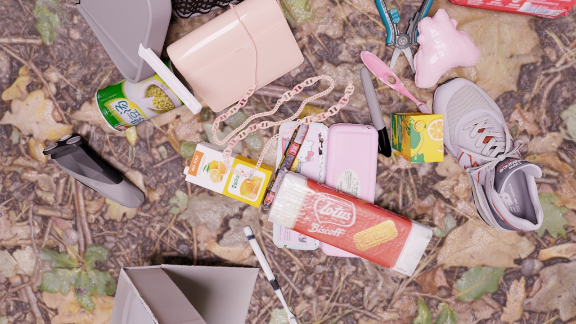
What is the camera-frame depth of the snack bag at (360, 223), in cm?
58.5
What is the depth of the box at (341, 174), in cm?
61.9
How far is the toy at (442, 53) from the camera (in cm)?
57.1
